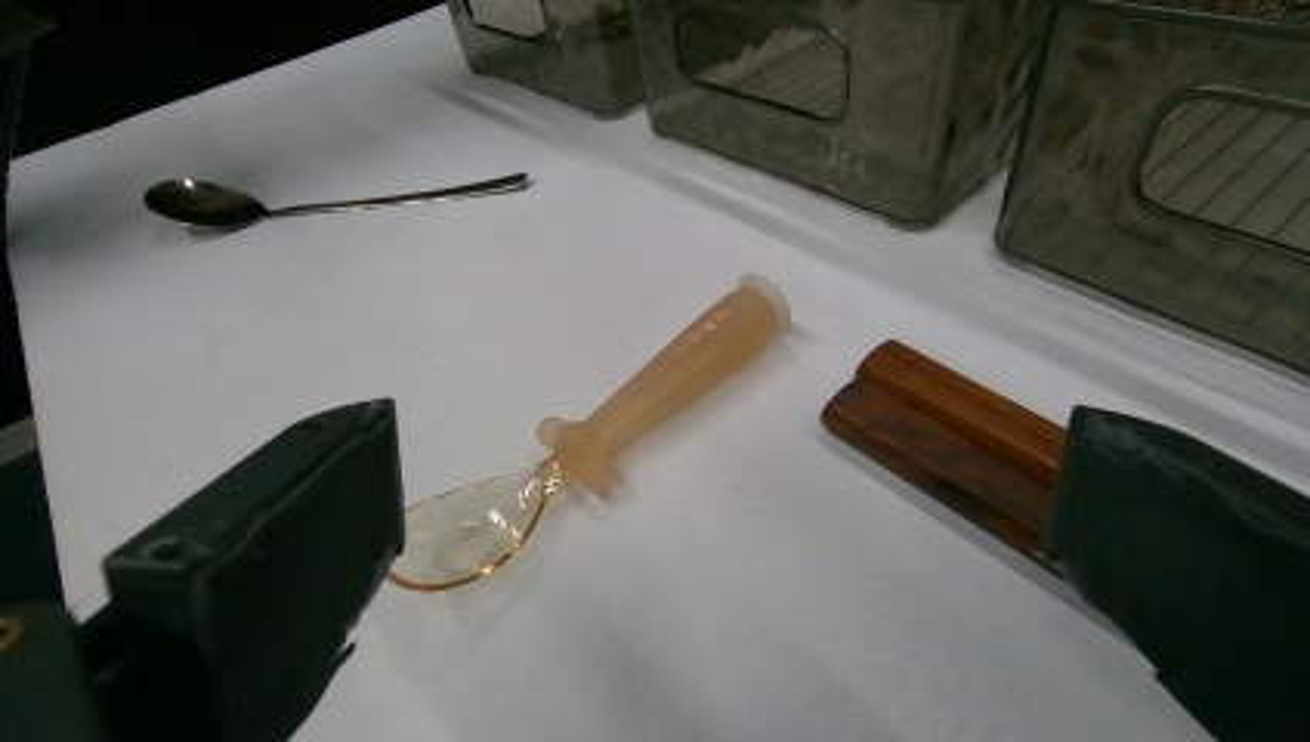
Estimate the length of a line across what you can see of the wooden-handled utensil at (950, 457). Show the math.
Physical span ≈ 2.9 cm
Edges: (928, 494), (990, 394)
Span in the image = sqrt((990 - 928)^2 + (494 - 394)^2) = 118 px
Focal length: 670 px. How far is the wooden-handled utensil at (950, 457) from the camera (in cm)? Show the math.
Distance = focal length * physical span / span in the image = 670 * 2.9 / 118 = 16.5 cm
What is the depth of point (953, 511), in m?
0.154
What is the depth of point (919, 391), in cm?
16.6
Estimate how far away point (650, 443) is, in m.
0.183
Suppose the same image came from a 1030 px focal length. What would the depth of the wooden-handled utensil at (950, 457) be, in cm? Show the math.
Distance = focal length * physical span / span in the image = 1030 * 2.9 / 118 = 25.3 cm
